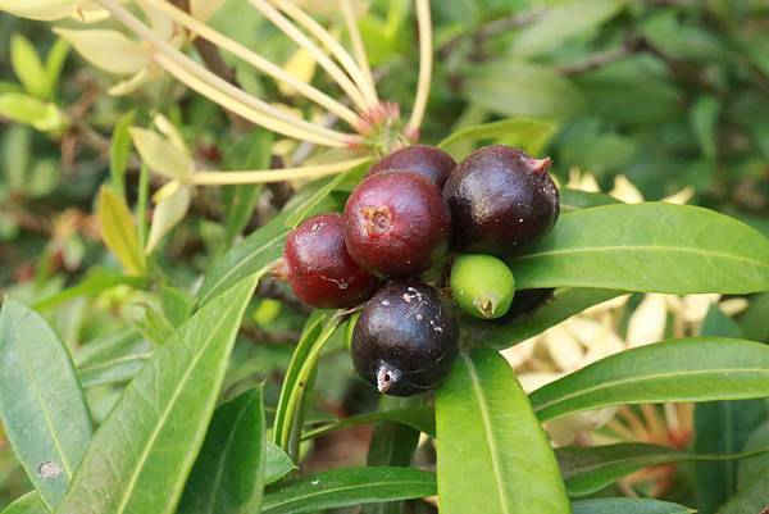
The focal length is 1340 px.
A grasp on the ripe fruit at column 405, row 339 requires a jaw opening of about 1.0 cm.
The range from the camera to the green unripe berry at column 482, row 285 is 11.9 cm.
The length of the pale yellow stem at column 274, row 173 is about 2.0 cm.
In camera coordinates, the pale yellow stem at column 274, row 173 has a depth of 14.9 cm.
